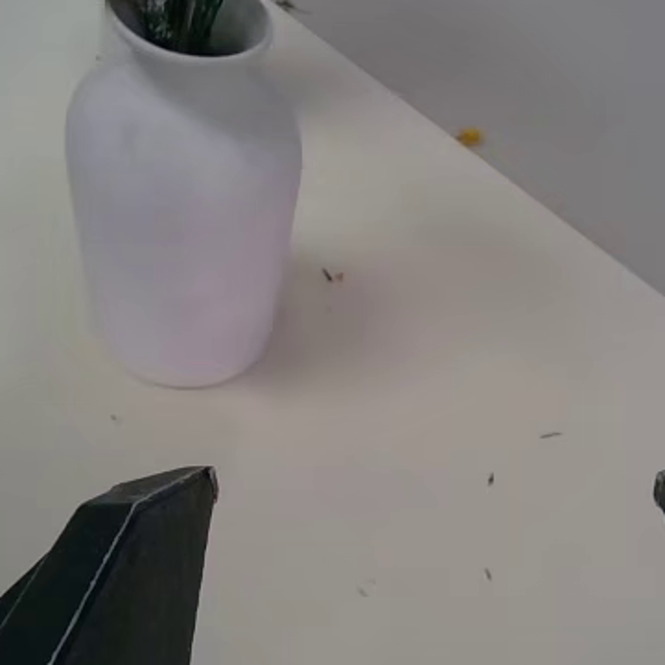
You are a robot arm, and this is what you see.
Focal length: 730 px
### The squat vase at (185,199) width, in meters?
0.076m

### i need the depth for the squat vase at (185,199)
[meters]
0.226m

